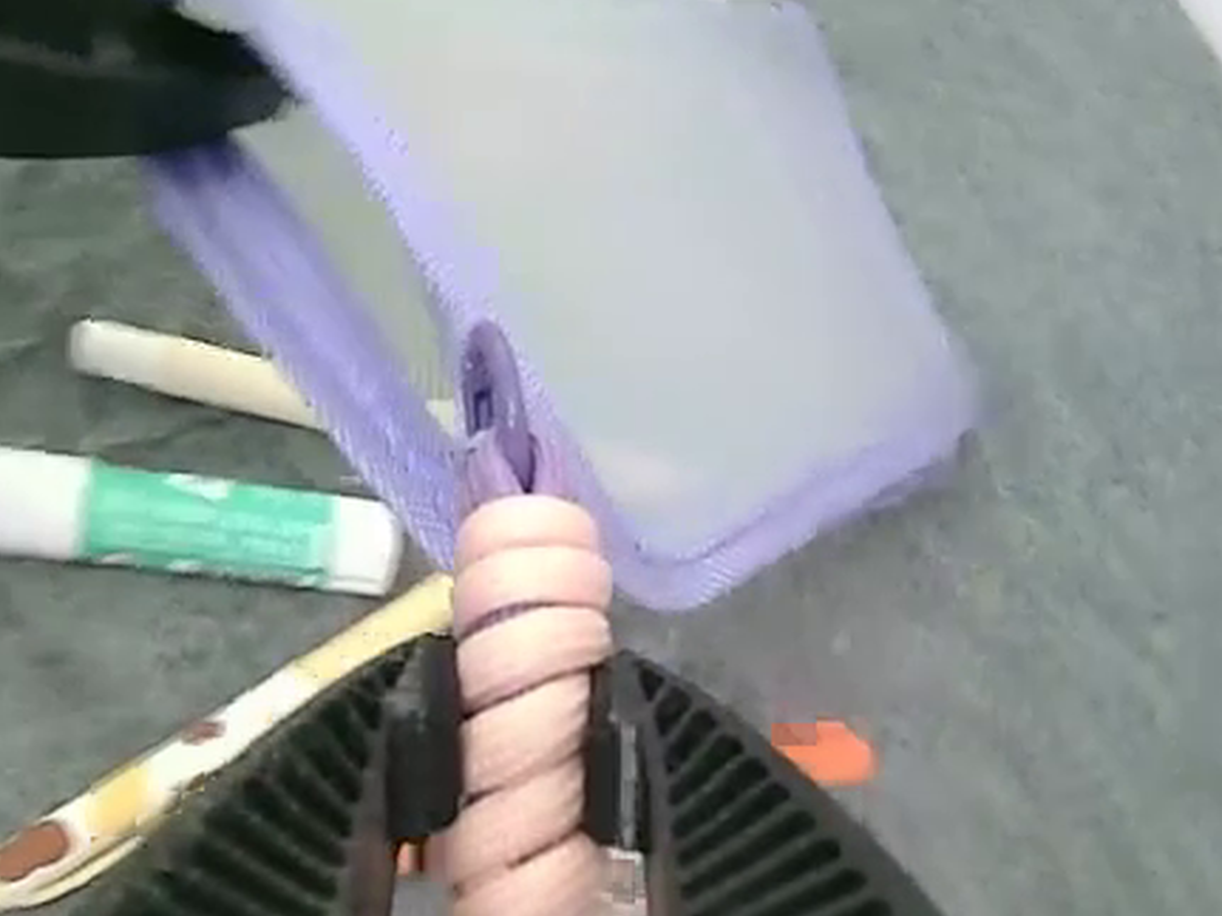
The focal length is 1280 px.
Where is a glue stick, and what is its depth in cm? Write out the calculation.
Pixel: (26, 503)
Opposite edges: (169, 570), (180, 475)
Span in pixels = √((180 - 169)² + (570 - 475)²) = 96 px
True span ≈ 1.9 cm
Depth = focal length × true span / span in pixels = 1280 × 1.9 / 96 = 25.3 cm
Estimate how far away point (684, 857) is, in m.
0.10
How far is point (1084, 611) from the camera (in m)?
0.36
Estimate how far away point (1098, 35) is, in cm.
45.0
